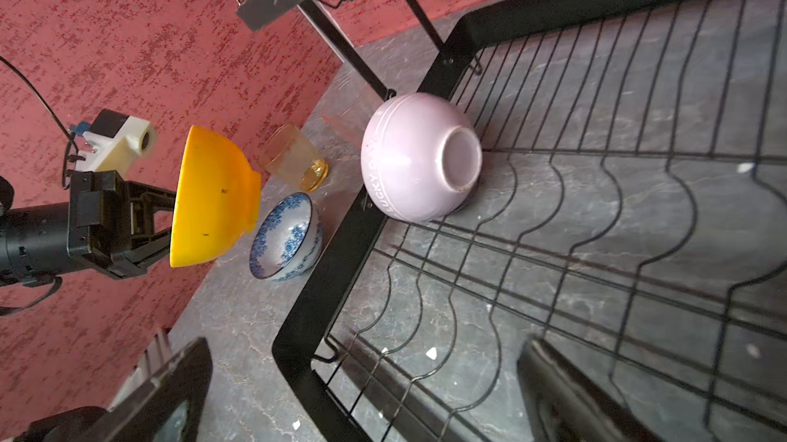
**Question:** How much do the fingers need to go left or right to get in line with the blue-and-white bowl @ <286, 230>?
**Answer:** 0.105 meters to the left

**Question:** how much further does the gripper need to advance to be level with the lilac bowl @ <420, 160>
**Answer:** around 0.160 meters

**Question:** How far do the arm's fingertips sit from the yellow bowl @ <217, 193>?
**Answer:** around 0.176 meters

